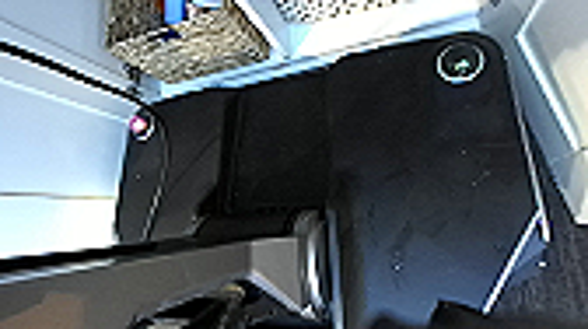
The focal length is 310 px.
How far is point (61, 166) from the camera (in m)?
0.59
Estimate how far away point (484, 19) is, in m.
0.57
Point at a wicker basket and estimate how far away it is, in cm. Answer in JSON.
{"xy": [215, 43], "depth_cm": 65.5}
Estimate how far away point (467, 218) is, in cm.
35.6
